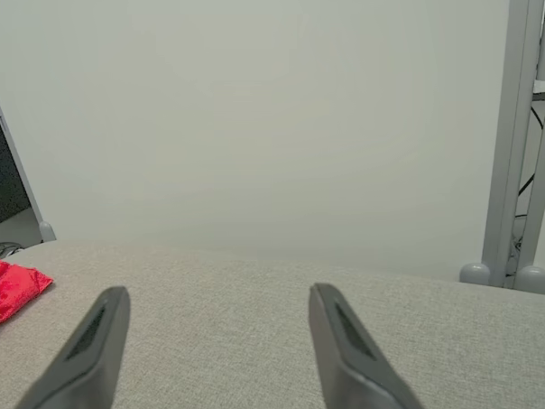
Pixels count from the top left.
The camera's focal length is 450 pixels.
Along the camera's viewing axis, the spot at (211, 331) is 0.35 m out.
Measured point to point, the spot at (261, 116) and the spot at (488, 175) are 0.33 m apart.
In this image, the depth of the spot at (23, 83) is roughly 0.91 m.
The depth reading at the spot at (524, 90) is 0.58 m.
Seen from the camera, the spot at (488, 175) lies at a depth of 0.63 m.
